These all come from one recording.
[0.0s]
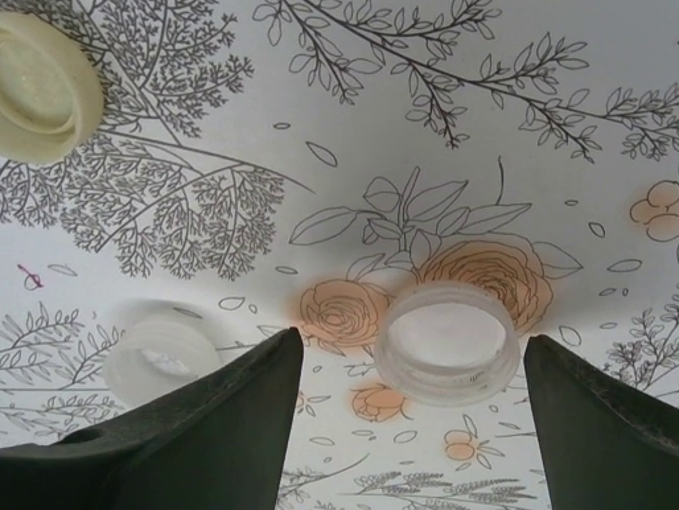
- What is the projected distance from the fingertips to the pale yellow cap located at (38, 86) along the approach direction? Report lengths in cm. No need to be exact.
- about 3 cm
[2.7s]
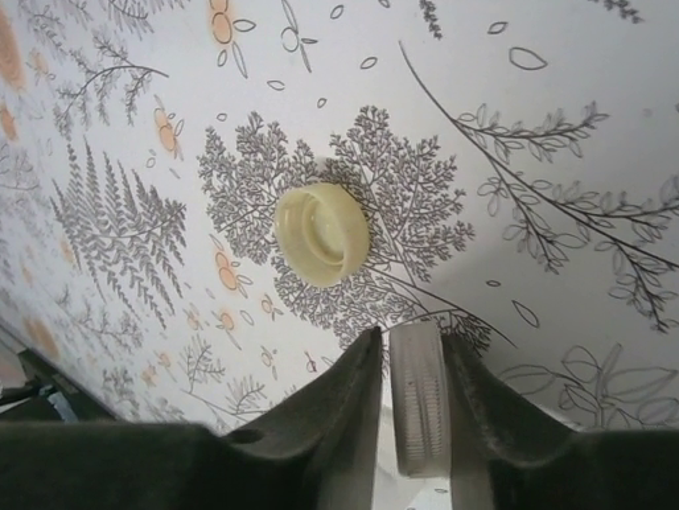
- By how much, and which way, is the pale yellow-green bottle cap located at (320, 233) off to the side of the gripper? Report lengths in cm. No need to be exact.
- left: 3 cm
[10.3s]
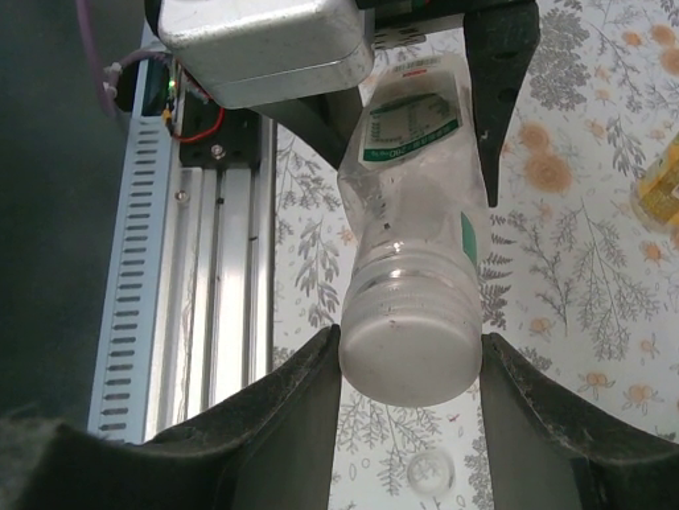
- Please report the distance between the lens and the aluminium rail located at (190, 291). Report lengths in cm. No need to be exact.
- about 42 cm
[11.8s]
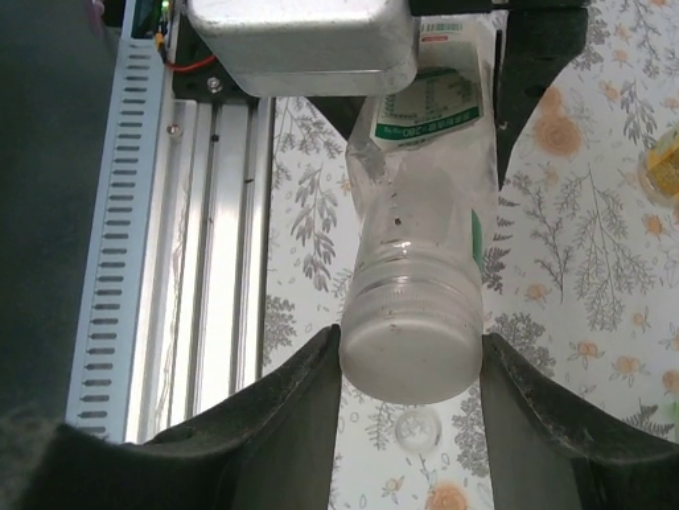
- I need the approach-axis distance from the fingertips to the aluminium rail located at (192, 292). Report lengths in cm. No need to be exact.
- about 16 cm
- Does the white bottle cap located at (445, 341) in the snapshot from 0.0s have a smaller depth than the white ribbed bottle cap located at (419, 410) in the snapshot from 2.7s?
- no
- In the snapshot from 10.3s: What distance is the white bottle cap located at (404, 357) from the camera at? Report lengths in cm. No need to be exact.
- about 13 cm
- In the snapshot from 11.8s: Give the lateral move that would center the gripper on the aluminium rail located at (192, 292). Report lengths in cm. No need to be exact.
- left: 17 cm
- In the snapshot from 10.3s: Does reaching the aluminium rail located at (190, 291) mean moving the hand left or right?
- left
